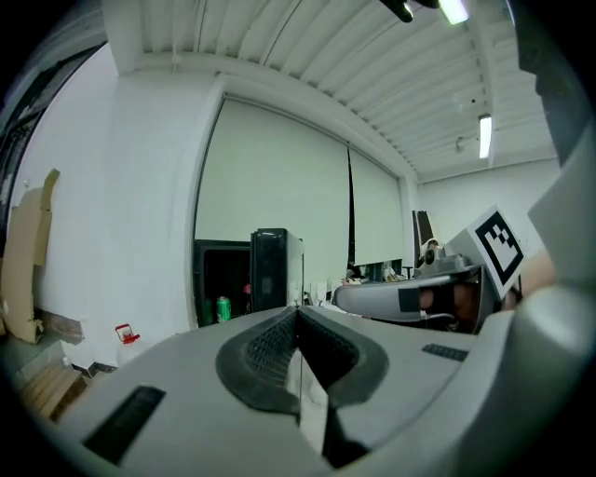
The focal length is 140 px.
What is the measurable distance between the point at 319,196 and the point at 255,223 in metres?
0.814

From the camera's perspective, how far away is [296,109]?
136.4cm

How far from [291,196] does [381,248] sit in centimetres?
179.3

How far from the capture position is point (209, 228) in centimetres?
97.7

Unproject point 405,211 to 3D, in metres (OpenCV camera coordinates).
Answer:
(2.410, -0.573, 2.656)

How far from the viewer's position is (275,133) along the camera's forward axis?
4.318 ft

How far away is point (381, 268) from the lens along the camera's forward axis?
7.345 feet

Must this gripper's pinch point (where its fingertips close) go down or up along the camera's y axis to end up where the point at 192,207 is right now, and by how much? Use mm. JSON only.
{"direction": "up", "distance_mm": 277}

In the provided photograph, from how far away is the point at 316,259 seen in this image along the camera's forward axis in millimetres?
1496

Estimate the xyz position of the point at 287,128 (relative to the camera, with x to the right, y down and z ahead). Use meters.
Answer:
(-0.115, -1.279, 1.396)

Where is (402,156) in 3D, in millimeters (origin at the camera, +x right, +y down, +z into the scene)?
(2269, -1758, 2355)

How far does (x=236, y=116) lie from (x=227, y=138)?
0.310m

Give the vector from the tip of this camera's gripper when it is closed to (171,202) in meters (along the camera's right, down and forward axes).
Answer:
(-0.803, -0.276, 0.596)

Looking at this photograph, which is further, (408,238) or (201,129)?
(408,238)

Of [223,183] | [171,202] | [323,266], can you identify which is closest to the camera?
[171,202]

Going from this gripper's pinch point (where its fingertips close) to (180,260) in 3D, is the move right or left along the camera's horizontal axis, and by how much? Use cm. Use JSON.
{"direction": "left", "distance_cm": 73.1}

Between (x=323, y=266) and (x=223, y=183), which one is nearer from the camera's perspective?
(x=223, y=183)

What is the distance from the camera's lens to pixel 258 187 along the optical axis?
1.205 metres

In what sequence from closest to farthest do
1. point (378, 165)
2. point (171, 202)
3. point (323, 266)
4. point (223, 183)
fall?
point (171, 202) → point (223, 183) → point (323, 266) → point (378, 165)

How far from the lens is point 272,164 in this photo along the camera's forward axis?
1287 mm

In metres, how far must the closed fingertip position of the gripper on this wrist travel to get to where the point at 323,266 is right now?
1.492

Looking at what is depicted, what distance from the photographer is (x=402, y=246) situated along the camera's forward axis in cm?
268.0

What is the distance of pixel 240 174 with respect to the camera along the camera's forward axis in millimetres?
1126

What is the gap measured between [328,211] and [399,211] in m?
2.199

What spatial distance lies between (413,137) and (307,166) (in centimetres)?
222.6

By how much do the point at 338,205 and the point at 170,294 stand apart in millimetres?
1851

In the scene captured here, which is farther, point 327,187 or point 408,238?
point 408,238
